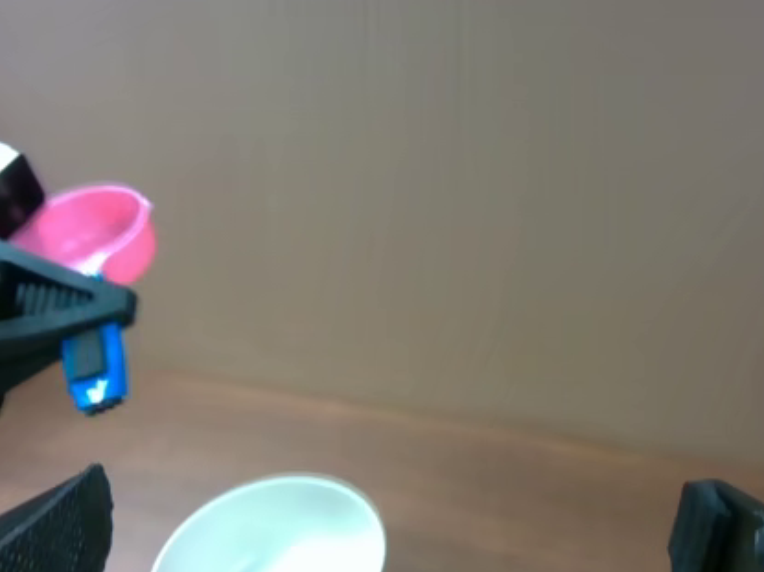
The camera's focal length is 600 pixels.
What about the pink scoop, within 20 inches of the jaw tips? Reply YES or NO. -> YES
